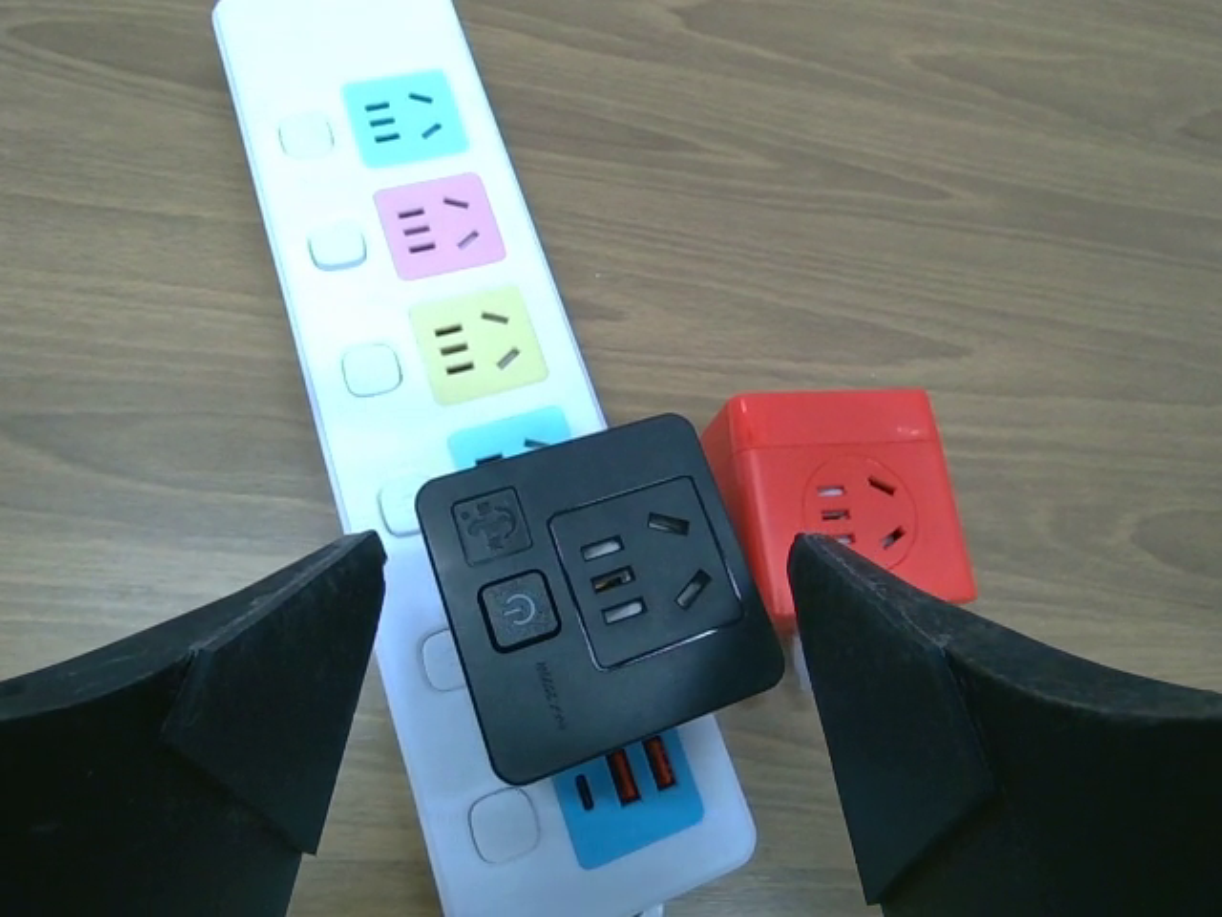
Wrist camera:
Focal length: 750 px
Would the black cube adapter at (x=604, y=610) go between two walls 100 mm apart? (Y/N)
Y
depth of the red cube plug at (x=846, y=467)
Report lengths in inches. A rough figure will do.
The red cube plug at (x=846, y=467) sits about 8 in away.
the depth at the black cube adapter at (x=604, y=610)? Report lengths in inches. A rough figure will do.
About 6 in from the camera.
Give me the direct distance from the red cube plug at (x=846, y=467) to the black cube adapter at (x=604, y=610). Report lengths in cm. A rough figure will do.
It comes to 8 cm.
